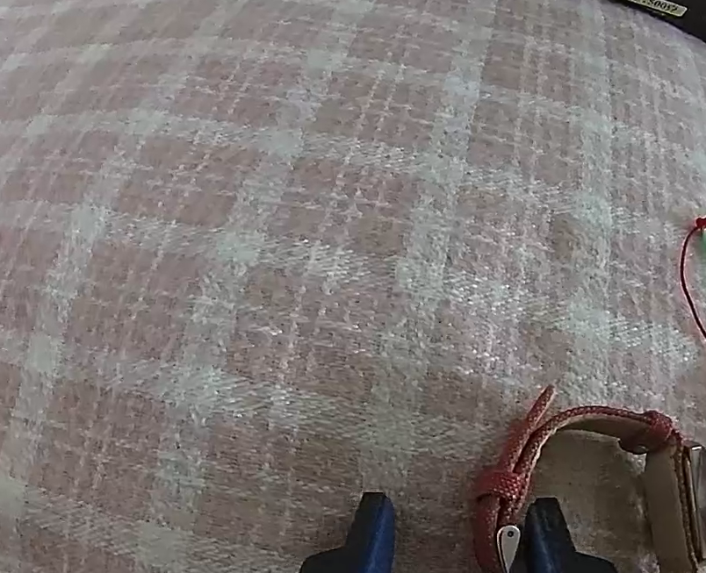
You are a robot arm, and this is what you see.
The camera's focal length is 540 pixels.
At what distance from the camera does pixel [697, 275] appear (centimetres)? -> 14.7 cm.
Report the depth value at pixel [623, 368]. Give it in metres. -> 0.132 m.
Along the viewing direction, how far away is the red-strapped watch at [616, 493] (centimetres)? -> 11.6 cm.
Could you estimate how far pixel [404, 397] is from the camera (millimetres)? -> 128 mm.
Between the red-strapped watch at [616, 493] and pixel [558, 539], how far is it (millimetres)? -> 42 mm.
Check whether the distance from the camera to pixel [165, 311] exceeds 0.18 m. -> No.
